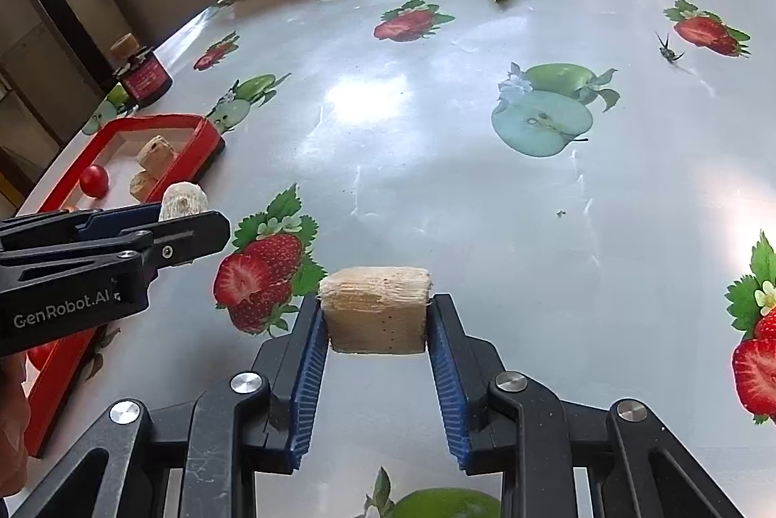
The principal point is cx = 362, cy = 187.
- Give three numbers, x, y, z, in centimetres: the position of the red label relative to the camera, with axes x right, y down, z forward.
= [-27.5, -15.2, 43.5]
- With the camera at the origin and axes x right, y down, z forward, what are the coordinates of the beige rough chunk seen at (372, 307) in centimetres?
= [0.0, 2.8, 10.4]
